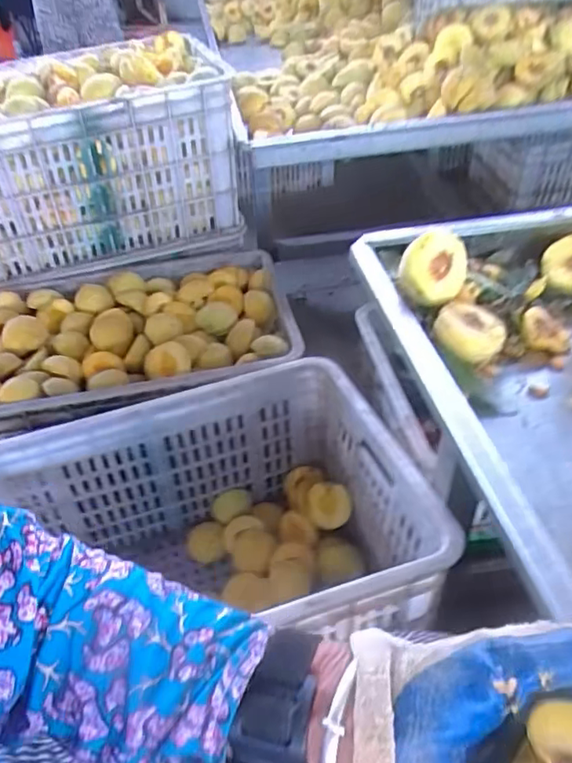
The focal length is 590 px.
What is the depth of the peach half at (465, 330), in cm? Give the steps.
Endpoints: (438, 312), (502, 350)
Physical span ≈ 7.2 cm
Span in the image = √((502 − 438)² + (350 − 312)²) = 74 px
Distance from the camera = focal length × physical span ÷ span in the image = 590 × 7.2 ÷ 74 = 57.4 cm
